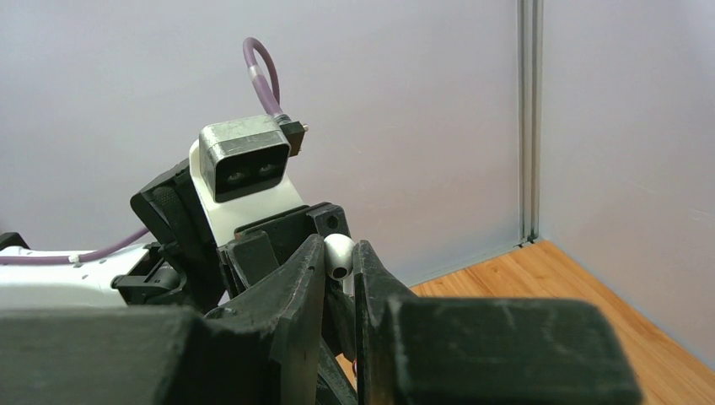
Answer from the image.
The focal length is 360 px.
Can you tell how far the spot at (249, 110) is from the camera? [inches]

The spot at (249, 110) appears at a camera distance of 24.9 inches.

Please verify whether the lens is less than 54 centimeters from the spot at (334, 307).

Yep.

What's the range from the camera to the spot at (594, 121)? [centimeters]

Seen from the camera, the spot at (594, 121) lies at a depth of 60.1 centimeters.

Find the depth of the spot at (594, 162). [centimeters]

The z-distance from the camera to the spot at (594, 162) is 62.8 centimeters.

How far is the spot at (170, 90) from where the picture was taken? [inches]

Measured from the camera, the spot at (170, 90) is 23.1 inches away.

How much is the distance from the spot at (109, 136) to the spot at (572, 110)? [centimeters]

As the crow flies, the spot at (109, 136) to the spot at (572, 110) is 80.1 centimeters.

